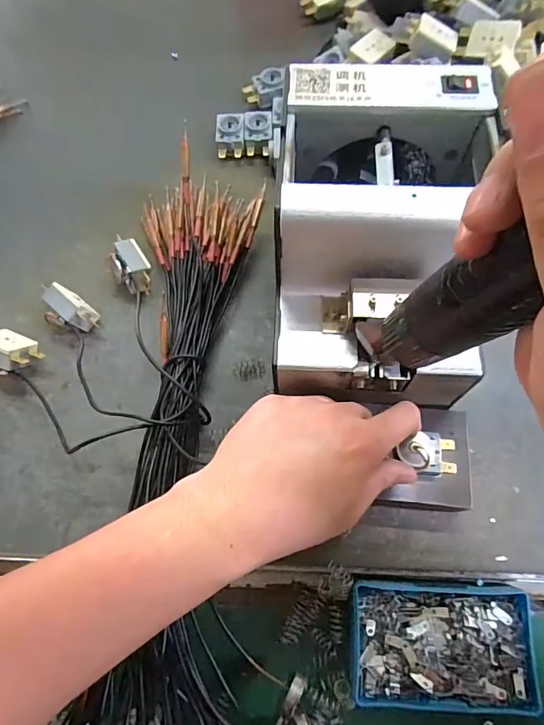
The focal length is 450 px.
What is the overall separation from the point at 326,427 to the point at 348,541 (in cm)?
10.8

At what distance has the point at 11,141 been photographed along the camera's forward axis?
0.451 m

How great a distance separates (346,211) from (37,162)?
1.172 feet

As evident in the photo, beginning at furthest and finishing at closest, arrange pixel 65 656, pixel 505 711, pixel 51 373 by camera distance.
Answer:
1. pixel 51 373
2. pixel 505 711
3. pixel 65 656

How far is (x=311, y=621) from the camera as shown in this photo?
310mm

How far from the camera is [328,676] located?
29.8 centimetres

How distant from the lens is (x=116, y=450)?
0.330 meters

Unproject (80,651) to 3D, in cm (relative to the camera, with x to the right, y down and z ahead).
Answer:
(-8.0, 12.0, 18.5)

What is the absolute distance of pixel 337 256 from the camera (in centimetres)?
26.5

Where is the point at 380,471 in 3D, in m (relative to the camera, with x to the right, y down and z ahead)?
(0.066, 0.066, 0.271)

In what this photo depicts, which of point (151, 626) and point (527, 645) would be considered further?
point (527, 645)

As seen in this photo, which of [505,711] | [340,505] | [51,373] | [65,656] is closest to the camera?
[65,656]

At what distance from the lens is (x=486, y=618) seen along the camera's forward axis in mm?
296

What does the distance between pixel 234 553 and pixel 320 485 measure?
53 millimetres

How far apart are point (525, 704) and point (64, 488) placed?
0.333 metres

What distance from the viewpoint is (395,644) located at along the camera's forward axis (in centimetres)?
29.7

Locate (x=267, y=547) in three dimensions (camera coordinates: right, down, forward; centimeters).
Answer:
(-0.2, 9.0, 21.7)

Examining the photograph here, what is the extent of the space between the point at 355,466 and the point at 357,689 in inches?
6.28

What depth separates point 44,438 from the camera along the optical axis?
1.108 feet

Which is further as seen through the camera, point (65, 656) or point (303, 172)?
point (303, 172)

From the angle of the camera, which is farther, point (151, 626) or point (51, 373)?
point (51, 373)

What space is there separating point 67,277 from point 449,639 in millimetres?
403

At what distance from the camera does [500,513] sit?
1.013 ft
